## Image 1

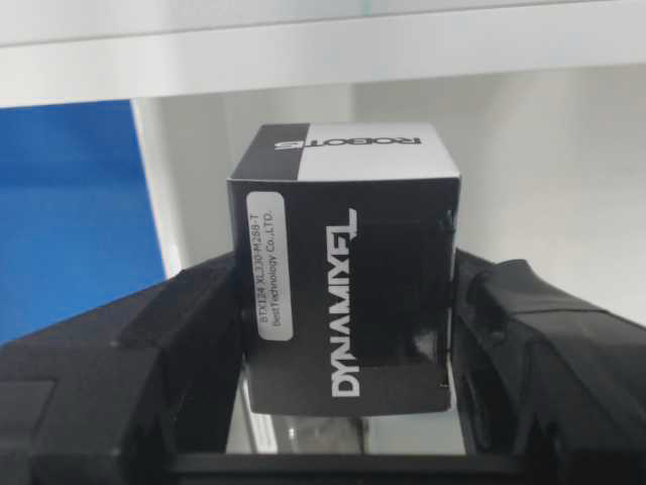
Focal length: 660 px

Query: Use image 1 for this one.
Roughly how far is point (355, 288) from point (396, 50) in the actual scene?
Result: The distance is about 6.7 centimeters.
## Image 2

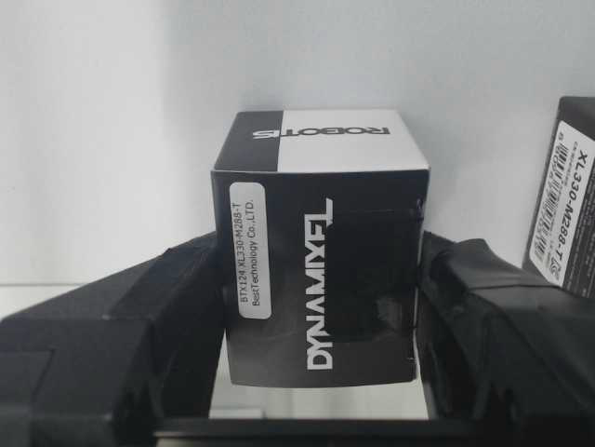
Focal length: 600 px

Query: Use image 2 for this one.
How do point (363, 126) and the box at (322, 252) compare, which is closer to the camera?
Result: The box at (322, 252) sits closer.
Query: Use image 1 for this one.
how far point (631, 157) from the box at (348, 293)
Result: roughly 17.0 centimeters
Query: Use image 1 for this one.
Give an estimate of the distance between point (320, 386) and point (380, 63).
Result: 8.0 centimeters or so.
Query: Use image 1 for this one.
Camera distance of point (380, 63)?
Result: Point (380, 63) sits about 16.2 centimeters away.
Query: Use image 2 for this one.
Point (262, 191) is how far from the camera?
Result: 12.5 centimeters, roughly.
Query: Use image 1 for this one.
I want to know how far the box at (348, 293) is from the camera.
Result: Around 12.5 centimeters.
